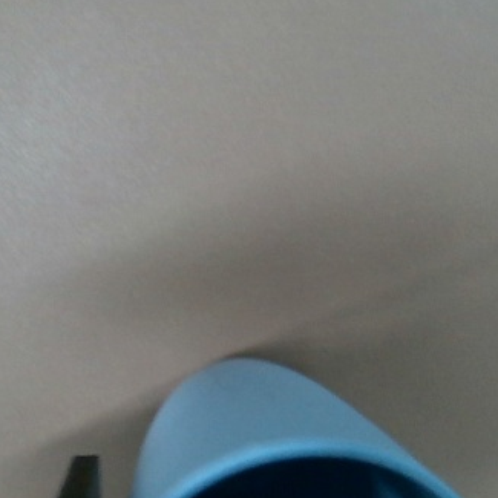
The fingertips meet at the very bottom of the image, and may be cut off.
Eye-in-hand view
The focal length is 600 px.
Question: Is the blue cup sitting left or right of the fingertips?
Answer: Confirmed: right.

Question: Does the robot need to move its hand up or down, as its camera sees things, to point at the blue cup?
Answer: Move up in the image.

